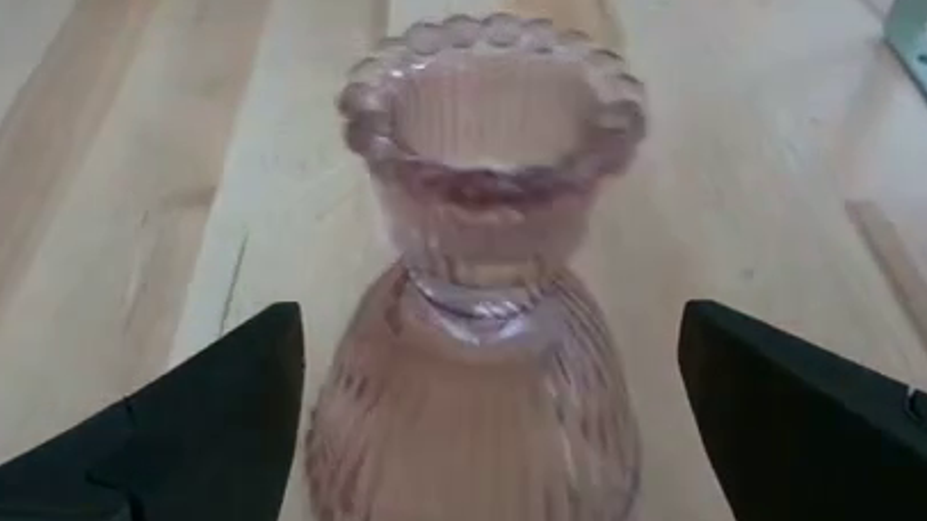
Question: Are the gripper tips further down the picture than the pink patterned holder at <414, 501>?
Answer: no

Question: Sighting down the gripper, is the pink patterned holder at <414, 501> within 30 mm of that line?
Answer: no

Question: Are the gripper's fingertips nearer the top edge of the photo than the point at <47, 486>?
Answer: yes

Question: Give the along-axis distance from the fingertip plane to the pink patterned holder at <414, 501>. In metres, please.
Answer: around 0.015 m

